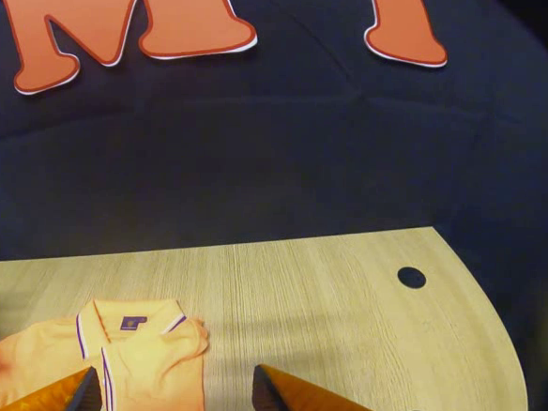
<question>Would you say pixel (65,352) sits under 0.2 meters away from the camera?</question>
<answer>no</answer>
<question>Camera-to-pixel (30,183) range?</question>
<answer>0.40 meters</answer>
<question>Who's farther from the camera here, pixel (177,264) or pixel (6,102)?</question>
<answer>pixel (177,264)</answer>
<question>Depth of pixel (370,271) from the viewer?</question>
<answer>0.52 meters</answer>
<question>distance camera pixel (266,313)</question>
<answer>0.42 meters</answer>
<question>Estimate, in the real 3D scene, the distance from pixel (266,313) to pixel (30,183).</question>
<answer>0.47 meters</answer>
